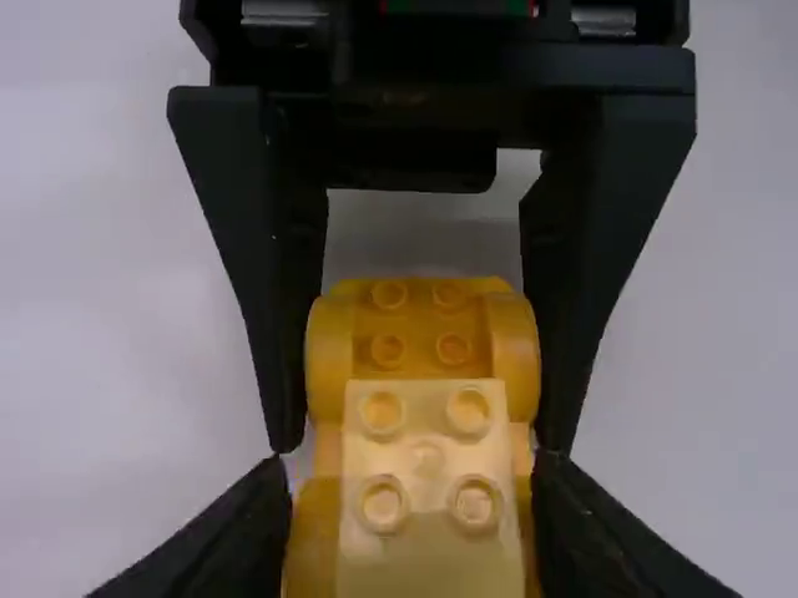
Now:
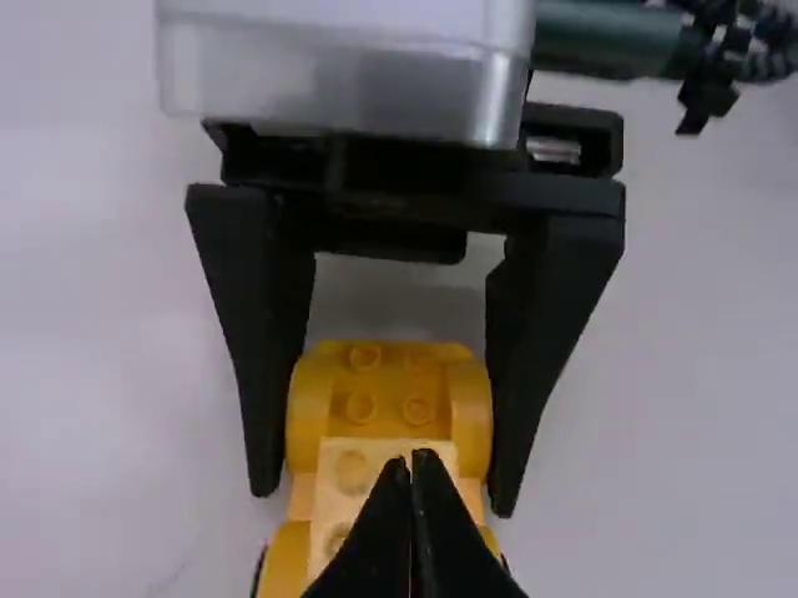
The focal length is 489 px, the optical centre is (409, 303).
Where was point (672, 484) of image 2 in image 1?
[749, 420]
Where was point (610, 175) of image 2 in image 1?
[675, 44]
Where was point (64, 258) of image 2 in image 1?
[59, 221]
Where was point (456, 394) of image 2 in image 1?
[498, 328]
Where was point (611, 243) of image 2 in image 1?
[681, 124]
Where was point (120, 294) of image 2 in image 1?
[120, 254]
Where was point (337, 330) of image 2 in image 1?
[357, 276]
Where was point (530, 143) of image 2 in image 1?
[575, 16]
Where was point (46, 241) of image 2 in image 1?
[39, 204]
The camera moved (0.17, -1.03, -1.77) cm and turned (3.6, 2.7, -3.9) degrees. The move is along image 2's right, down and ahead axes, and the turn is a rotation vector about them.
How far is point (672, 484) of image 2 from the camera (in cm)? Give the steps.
In image 1: (749, 420)
Lens distortion: small
Without the rotation = (749, 420) rotated by (-3.6, -2.7, 3.9) degrees = (712, 471)
Parallax in x = 712 − 672 = 40 px
Pixels from centre = 712 − 409 = 303 px
Depth = (focal length × move right − pixels from centre × move ahead) / parallax = (489 × 0.17 − 303 × (-1.77)) / 40 = (83.13 − (-536.31)) / 40 = 619.44 / 40 = 15.5 cm
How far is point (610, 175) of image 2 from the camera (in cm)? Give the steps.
In image 1: (675, 44)
Lens distortion: small
Without the rotation = (675, 44) rotated by (-3.6, -2.7, 3.9) degrees = (654, 104)
Parallax in y = 104 − 175 = -71 px
Pixels from centre = 104 − 303 = -199 px
Depth = (focal length × move down − pixels from centre × move ahead) / parallax = (489 × (-1.03) − (-199) × (-1.77)) / (-71) = (-503.67 − 352.23) / (-71) = -855.9 / (-71) = 12.1 cm
